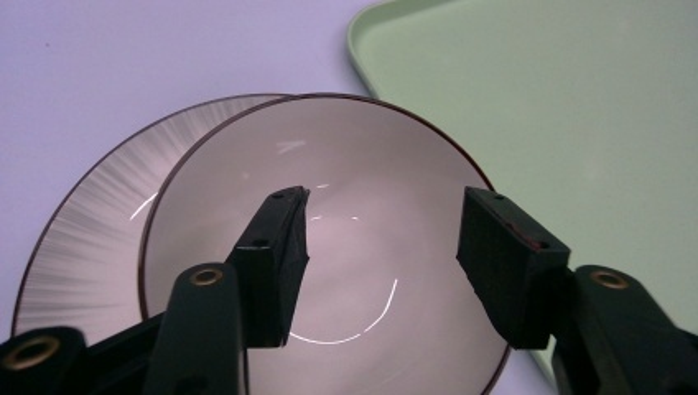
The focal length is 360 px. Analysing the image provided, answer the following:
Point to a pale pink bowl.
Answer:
(371,148)

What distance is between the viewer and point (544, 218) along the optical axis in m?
0.20

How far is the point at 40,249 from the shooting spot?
141mm

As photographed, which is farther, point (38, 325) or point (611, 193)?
point (611, 193)

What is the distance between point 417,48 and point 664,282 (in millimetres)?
193

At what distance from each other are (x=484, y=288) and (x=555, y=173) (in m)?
0.15

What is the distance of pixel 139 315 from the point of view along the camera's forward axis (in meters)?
0.16

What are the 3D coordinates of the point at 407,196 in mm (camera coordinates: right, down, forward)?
(28, -1, 174)

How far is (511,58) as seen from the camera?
9.39 inches

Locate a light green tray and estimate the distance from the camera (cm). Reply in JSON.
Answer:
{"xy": [562, 107], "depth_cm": 22.6}

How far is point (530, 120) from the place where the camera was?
0.22 m

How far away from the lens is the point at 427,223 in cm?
17.2

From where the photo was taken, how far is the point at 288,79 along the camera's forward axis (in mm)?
216

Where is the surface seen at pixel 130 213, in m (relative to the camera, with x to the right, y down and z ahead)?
(-0.102, 0.007, 0.166)

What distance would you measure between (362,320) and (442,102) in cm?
13.6

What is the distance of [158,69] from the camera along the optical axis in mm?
210

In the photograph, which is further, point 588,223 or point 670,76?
point 670,76

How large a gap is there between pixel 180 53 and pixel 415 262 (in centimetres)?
18.5

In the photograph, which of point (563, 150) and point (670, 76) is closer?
point (563, 150)

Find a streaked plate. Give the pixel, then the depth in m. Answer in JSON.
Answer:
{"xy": [89, 239], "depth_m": 0.155}
